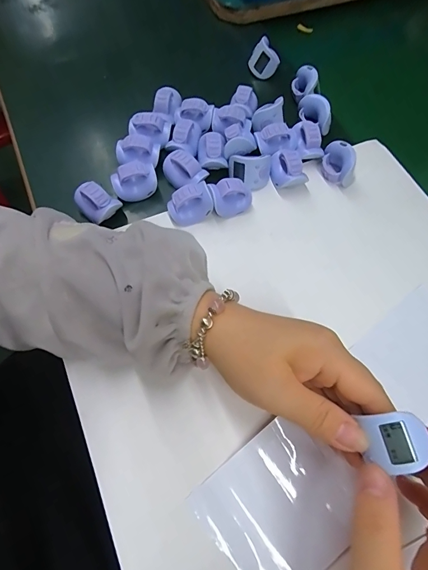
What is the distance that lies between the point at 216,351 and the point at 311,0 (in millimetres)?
505

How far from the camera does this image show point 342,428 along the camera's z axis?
0.197m

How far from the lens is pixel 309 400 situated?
19.8 cm

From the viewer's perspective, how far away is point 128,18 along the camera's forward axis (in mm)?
548

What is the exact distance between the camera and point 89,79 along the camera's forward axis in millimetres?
558

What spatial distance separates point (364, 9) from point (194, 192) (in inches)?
17.90

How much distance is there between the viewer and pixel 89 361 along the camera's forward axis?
0.270 m

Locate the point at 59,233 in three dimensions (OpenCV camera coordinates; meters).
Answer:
(-0.107, -0.036, 0.245)

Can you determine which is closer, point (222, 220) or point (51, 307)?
point (51, 307)

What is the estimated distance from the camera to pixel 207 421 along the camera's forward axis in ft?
0.858

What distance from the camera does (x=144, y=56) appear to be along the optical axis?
566 millimetres

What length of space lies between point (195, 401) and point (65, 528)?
0.657 ft

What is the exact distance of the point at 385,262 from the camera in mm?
336

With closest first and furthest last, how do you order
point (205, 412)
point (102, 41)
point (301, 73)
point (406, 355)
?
point (205, 412) < point (406, 355) < point (301, 73) < point (102, 41)

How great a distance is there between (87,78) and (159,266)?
48.6 centimetres

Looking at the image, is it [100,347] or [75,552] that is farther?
[75,552]

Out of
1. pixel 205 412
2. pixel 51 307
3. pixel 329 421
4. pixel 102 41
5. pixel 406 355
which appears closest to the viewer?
pixel 329 421

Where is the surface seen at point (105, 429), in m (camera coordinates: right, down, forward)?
(-0.080, 0.106, 0.260)

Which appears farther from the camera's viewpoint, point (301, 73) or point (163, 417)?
point (301, 73)

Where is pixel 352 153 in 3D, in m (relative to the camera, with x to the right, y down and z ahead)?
(0.130, -0.125, 0.334)

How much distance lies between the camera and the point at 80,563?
32.3 cm

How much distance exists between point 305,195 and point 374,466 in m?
0.241

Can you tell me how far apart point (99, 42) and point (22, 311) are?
50.7cm
